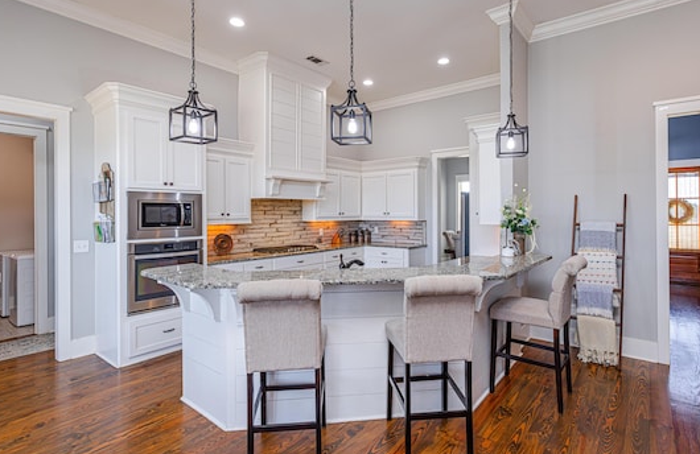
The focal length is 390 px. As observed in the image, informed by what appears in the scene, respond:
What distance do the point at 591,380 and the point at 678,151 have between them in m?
6.21

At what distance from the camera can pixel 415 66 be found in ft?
17.3

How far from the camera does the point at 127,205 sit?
144 inches

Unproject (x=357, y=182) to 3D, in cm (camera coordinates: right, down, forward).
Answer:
(13, -76, 671)

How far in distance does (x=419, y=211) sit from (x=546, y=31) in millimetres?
2979

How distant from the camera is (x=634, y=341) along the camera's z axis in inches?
144

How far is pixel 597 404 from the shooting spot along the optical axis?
9.09ft

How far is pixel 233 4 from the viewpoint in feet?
12.4

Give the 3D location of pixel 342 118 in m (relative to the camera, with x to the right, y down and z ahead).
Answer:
(-0.05, -0.76, 2.74)

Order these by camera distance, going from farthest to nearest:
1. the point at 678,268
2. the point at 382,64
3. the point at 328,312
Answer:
the point at 678,268, the point at 382,64, the point at 328,312

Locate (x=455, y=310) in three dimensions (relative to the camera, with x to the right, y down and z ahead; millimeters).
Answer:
(568, 452, 2089)

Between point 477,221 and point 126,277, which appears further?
point 477,221

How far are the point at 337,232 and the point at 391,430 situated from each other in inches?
174

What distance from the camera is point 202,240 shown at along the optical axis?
4185 mm

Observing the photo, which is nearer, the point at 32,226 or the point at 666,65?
the point at 666,65

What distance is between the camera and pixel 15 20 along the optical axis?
356 cm

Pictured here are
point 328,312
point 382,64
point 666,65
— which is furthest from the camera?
point 382,64

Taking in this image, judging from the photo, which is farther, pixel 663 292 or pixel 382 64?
pixel 382 64

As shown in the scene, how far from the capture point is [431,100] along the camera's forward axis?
247 inches

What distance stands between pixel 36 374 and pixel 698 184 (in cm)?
995

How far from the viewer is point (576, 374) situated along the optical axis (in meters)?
3.32

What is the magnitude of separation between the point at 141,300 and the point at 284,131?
8.66 ft

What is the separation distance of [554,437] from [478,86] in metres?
4.84
